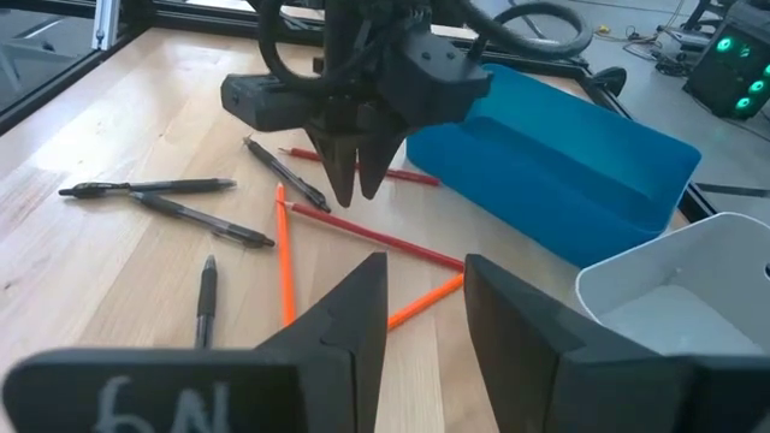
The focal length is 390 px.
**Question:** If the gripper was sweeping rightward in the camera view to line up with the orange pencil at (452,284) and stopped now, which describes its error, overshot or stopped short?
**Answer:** Stopped short.

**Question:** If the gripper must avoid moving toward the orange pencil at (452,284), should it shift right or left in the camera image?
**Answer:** Left.

